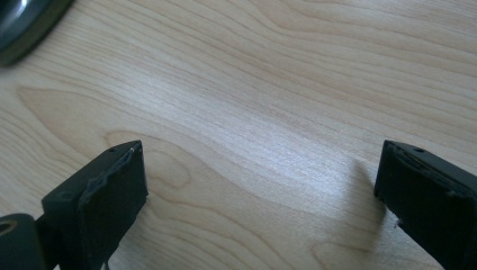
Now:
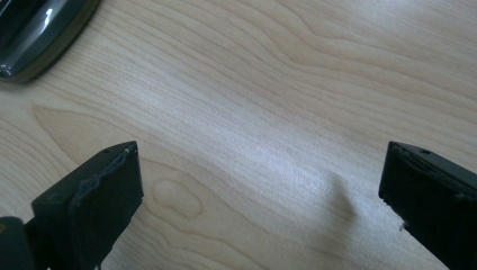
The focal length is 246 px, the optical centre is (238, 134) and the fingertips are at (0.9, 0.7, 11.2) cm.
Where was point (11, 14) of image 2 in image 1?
out of view
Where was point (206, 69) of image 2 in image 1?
[192, 41]
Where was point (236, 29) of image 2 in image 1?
[222, 1]
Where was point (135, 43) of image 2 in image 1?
[119, 20]
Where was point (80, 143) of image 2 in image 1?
[64, 120]
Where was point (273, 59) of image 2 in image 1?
[261, 26]
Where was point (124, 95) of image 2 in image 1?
[109, 71]
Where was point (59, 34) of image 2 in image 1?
[39, 13]
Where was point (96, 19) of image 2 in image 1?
[79, 0]
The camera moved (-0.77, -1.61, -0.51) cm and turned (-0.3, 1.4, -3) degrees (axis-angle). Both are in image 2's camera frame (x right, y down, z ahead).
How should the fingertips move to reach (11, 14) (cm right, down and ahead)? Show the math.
Same point in image 1: out of view, so can't triangulate
Depth by eye ≈ 12.7 cm
Right of the camera = (x − centre x) × depth ÷ focal length = (11 − 238) × 12.7 ÷ 246 = -11.7 cm
Down from the camera = (y − centre y) × depth ÷ focal length = (14 − 134) × 12.7 ÷ 246 = -6.2 cm
Offset = (right, down, depth) − fingertips = (-11.7, -6.2, 12.7) − (0.9, 0.7, 11.2) = (-12.6, -6.9, 1.5) cm
Between the fingers? no
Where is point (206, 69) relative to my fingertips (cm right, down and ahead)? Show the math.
Same point in image 1: (192, 41)
Lens distortion: small
Corrected for the turn = (192, 41) rotated by (0.3, -1.4, 3) degrees = (191, 37)
Disparity in y = 37 − 69 = -32 px
Pixels from centre = 37 − 134 = -97 px
Depth = (focal length × move down − pixels from centre × move ahead) ÷ disparity = (246 × (-1.61) − (-97) × (-0.51)) ÷ (-32) = (-396.06 − 49.47) ÷ (-32) = -445.53 ÷ (-32) = 13.9 cm
Right of the camera = (x − centre x) × depth ÷ focal length = (206 − 238) × 13.9 ÷ 246 = -1.8 cm
Down from the camera = (y − centre y) × depth ÷ focal length = (69 − 134) × 13.9 ÷ 246 = -3.7 cm
Offset = (right, down, depth) − fingertips = (-1.8, -3.7, 13.9) − (0.9, 0.7, 11.2) = (-2.7, -4.4, 2.7) cm
Between the fingers? no
